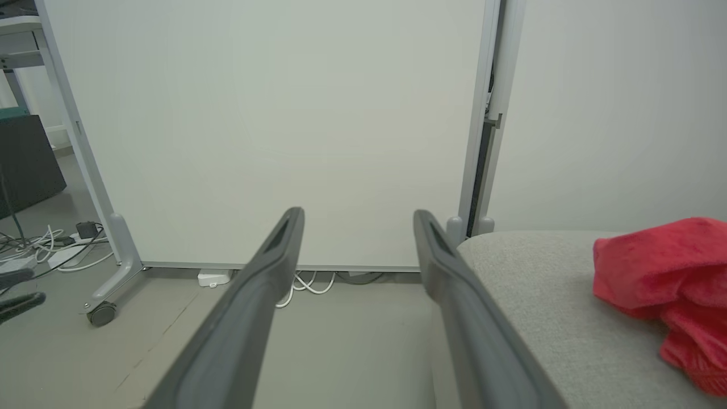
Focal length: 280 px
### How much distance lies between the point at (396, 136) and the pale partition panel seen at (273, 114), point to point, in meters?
Between the point at (396, 136) and the pale partition panel seen at (273, 114), the distance is 0.29 m.

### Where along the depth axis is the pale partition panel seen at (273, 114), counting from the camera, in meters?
Relative to the camera, the pale partition panel seen at (273, 114) sits at a depth of 0.65 m.

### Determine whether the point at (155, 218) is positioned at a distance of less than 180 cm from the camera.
yes

